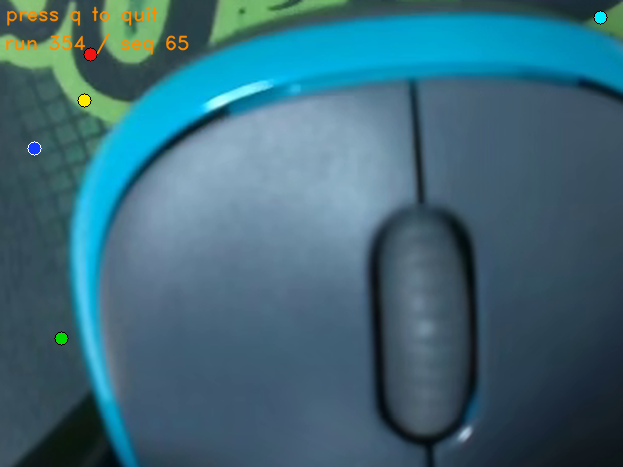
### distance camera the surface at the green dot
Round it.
17 cm

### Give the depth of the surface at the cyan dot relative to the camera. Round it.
16 cm

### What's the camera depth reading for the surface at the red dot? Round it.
16 cm

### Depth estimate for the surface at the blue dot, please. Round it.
17 cm

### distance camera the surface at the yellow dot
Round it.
17 cm

